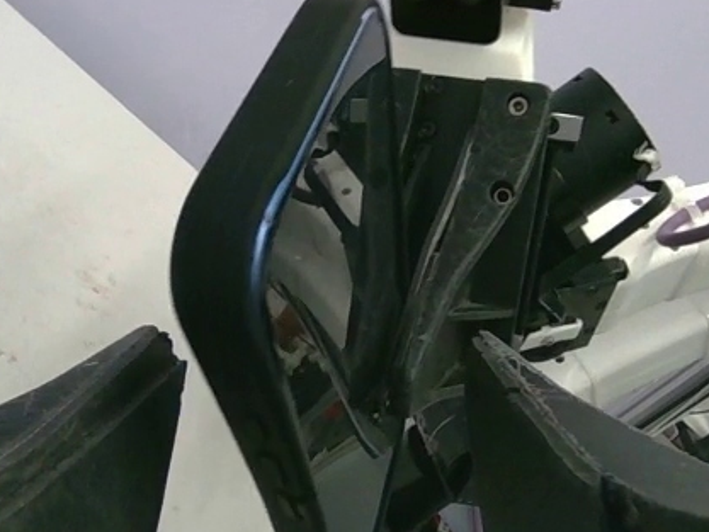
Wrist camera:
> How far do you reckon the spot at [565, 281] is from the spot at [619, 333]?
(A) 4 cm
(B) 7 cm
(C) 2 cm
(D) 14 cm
D
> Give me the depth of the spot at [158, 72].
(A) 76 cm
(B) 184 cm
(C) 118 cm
A
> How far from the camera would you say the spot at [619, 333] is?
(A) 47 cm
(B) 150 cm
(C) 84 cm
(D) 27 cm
A
